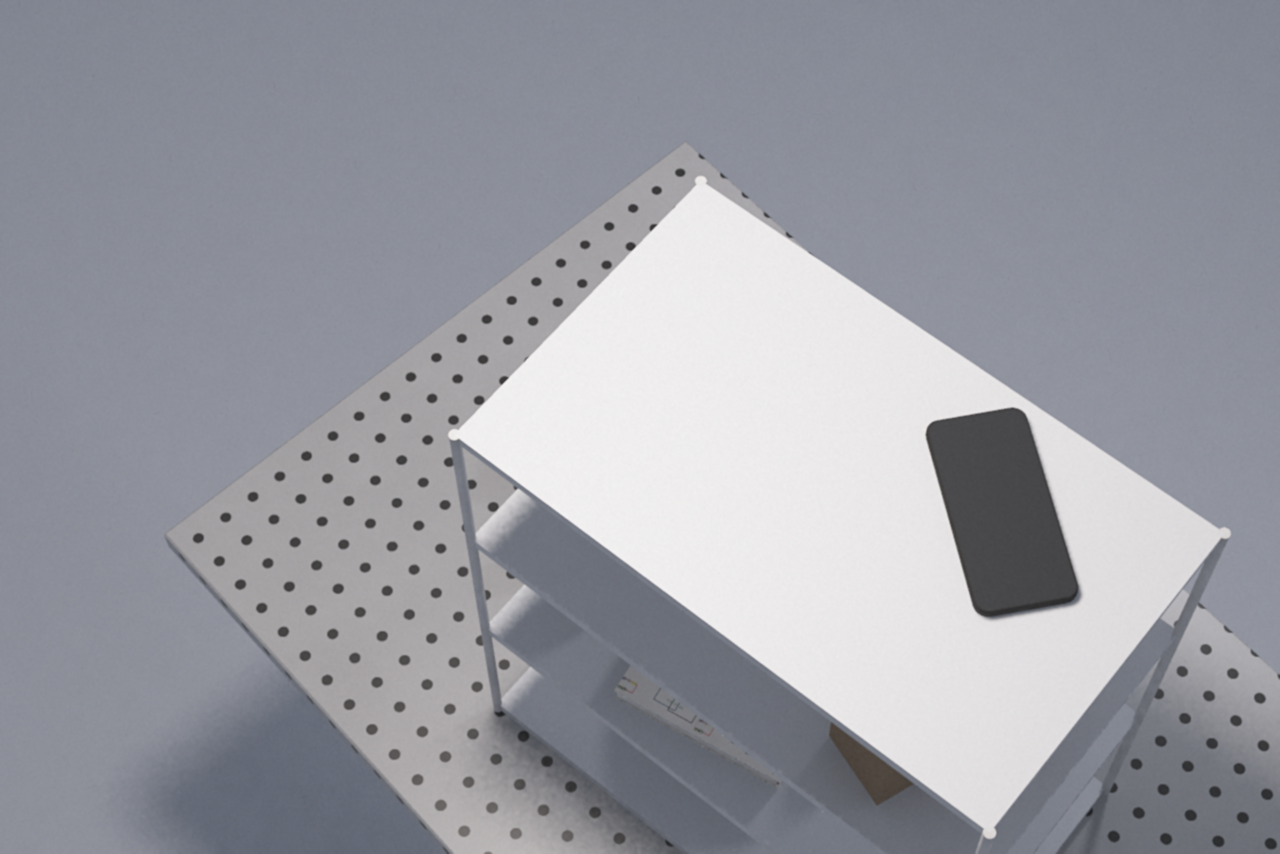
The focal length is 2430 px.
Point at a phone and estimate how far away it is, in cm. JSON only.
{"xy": [1001, 512], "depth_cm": 165.5}
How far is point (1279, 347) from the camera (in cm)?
333.9
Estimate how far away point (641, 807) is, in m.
2.089
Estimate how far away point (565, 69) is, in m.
3.574
